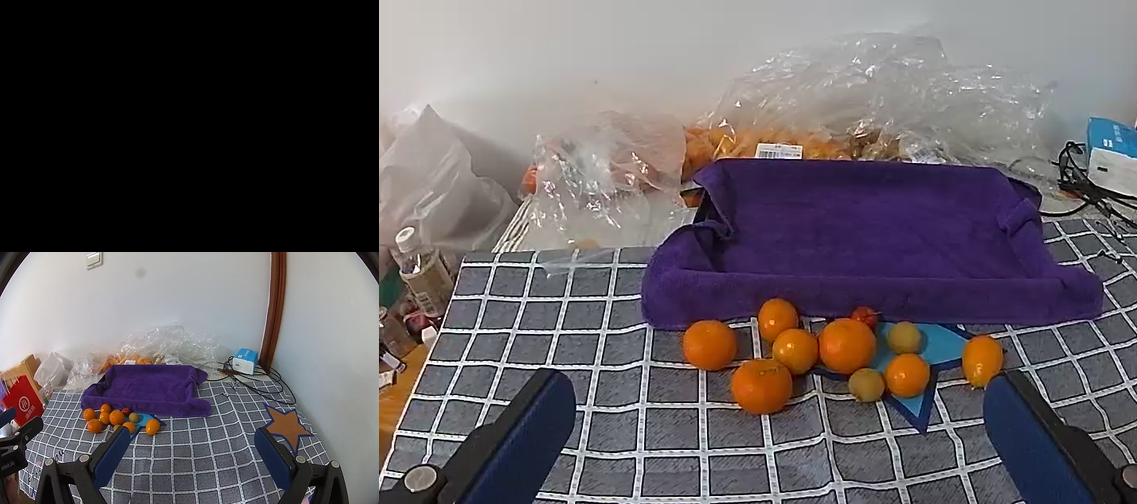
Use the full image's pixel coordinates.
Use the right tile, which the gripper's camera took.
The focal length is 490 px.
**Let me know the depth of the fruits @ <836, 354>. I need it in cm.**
It's about 33.4 cm away.

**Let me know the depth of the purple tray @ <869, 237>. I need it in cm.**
It's about 48.0 cm away.

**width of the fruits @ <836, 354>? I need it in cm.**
Just about 4.1 cm.

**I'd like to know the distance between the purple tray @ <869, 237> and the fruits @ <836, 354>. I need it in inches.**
It's about 6.8 in.

